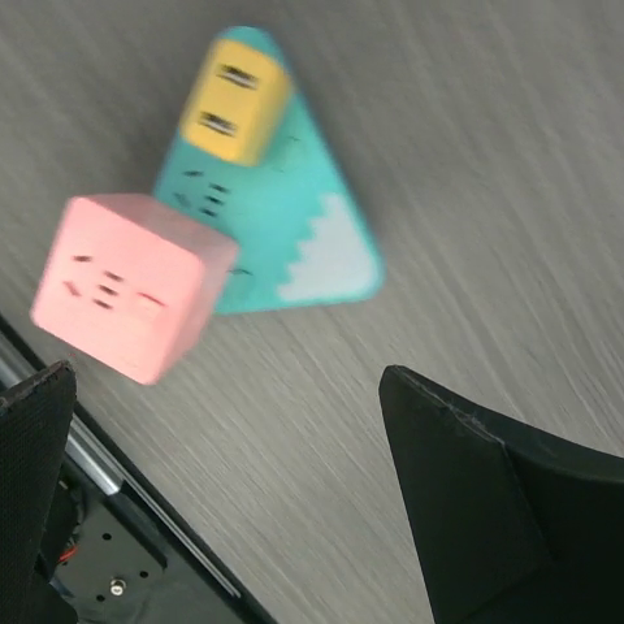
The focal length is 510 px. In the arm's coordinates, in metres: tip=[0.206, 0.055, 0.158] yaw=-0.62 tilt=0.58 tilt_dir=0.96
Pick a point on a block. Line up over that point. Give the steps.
Block: pixel (280, 221)
Where the gripper would land: (235, 289)
Error right in the picture ≈ 0.022 m
Error up in the picture ≈ 0.033 m
Picture right, in the arm's axes = (cos(yaw), sin(yaw)) = (cos(-0.62), sin(-0.62)) = (0.814, -0.581)
Picture up, in the arm's axes = (-sin(yaw), cos(yaw)) = (0.581, 0.814)
Move = error right × picture right + error up × picture up = 0.022 × (0.814, -0.581) + 0.033 × (0.581, 0.814) = (0.037, 0.014) m
Goal = tip + move = (0.206, 0.055) + (0.037, 0.014) = (0.243, 0.069) m
Distance to move = √(0.037² + 0.014²) = 0.040 m
Already lined up (within 0.02 m)? 0.040 ≥ 0.02, so no
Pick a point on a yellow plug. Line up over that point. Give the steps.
Yellow plug: pixel (235, 99)
Where the gripper would land: (235, 289)
Error right in the picture ≈ 0.002 m
Error up in the picture ≈ 0.082 m
Picture right, in the arm's axes = (cos(yaw), sin(yaw)) = (cos(-0.62), sin(-0.62)) = (0.814, -0.581)
Picture up, in the arm's axes = (-sin(yaw), cos(yaw)) = (0.581, 0.814)
Move = error right × picture right + error up × picture up = 0.002 × (0.814, -0.581) + 0.082 × (0.581, 0.814) = (0.049, 0.066) m
Goal = tip + move = (0.206, 0.055) + (0.049, 0.066) = (0.255, 0.121) m
Distance to move = √(0.049² + 0.066²) = 0.082 m
Already lined up (within 0.02 m)? 0.082 ≥ 0.02, so no
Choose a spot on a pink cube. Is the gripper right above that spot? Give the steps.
Pink cube: pixel (133, 286)
Where the gripper would land: (235, 289)
Error right in the picture ≈ -0.038 m
Error up in the picture ≈ 0.013 m
Picture right, in the arm's axes = (cos(yaw), sin(yaw)) = (cos(-0.62), sin(-0.62)) = (0.814, -0.581)
Picture up, in the arm's axes = (-sin(yaw), cos(yaw)) = (0.581, 0.814)
Move = error right × picture right + error up × picture up = -0.038 × (0.814, -0.581) + 0.013 × (0.581, 0.814) = (-0.023, 0.033) m
Goal = tip + move = (0.206, 0.055) + (-0.023, 0.033) = (0.183, 0.088) m
Distance to move = √((-0.023)² + 0.033²) = 0.040 m
Lined up (within 0.02 m)? 0.040 ≥ 0.02, so no
